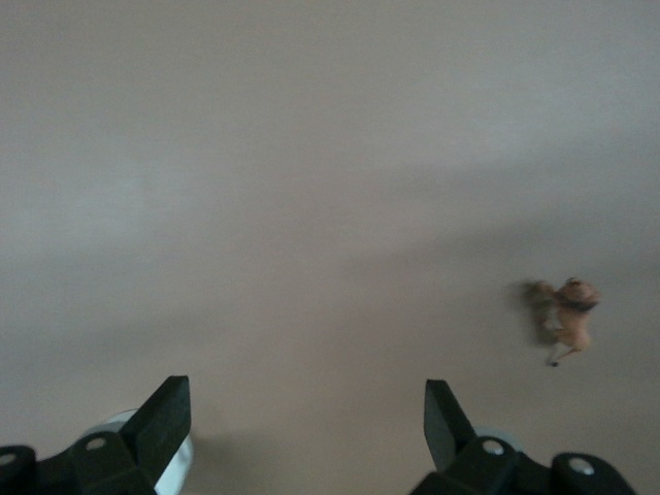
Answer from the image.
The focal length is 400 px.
Q1. Which has the lower depth value, the spot at x=339, y=213 or the spot at x=493, y=444? Answer in a sentence.
A1. In the depth comparison of the spot at x=339, y=213 and the spot at x=493, y=444, the closer one is the spot at x=493, y=444.

Q2. how far between the spot at x=339, y=213 and the spot at x=493, y=444
Report lengths in centimetres. A rough figure will do. Answer in a sentence.
A2. The segment joining the spot at x=339, y=213 and the spot at x=493, y=444 has a length of 37 cm.

Q3. Report the depth value at the spot at x=482, y=50. Report lengths in centimetres. A rough figure will do. Answer in a sentence.
A3. The distance from the camera to the spot at x=482, y=50 comes out to 44 cm.

Q4. Give me the range from the camera to the spot at x=301, y=158. Report lengths in centimetres. A rough figure will do. Answer in a sentence.
A4. Relative to the camera, the spot at x=301, y=158 sits at a depth of 44 cm.

Q5. Determine whether the spot at x=301, y=376 is located at a distance greater than 64 cm from the camera. Return a boolean.
A5. False

Q6. Tell me the distance from the viewpoint to the spot at x=520, y=177. Report lengths in centimetres. A rough figure will do. Answer in a sentence.
A6. The image puts the spot at x=520, y=177 at a depth of 46 cm.

Q7. Need depth of the spot at x=587, y=231 from the camera. Report lengths in centimetres. A rough figure will do. Answer in a sentence.
A7. Along the camera's viewing axis, the spot at x=587, y=231 is 48 cm out.

Q8. Taking depth into account, what's the distance between the spot at x=587, y=231 and the spot at x=301, y=158 in centimetres? A rough figure will do. Answer in a sentence.
A8. The spot at x=587, y=231 and the spot at x=301, y=158 are 35 cm apart.

